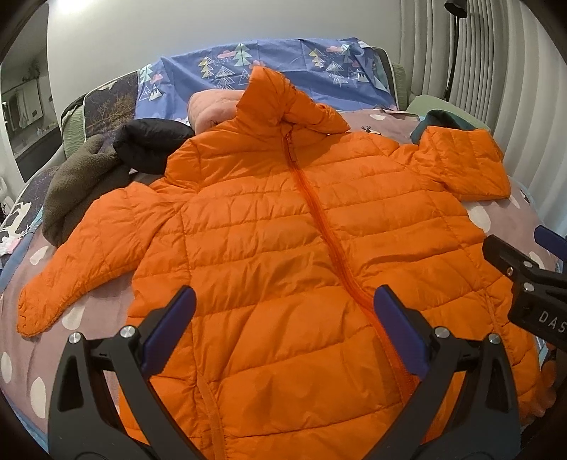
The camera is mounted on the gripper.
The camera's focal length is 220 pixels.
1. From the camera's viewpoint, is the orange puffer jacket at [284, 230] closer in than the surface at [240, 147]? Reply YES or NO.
YES
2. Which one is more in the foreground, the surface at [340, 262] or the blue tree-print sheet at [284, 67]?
surface at [340, 262]
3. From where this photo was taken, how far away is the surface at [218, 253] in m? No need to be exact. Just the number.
0.21
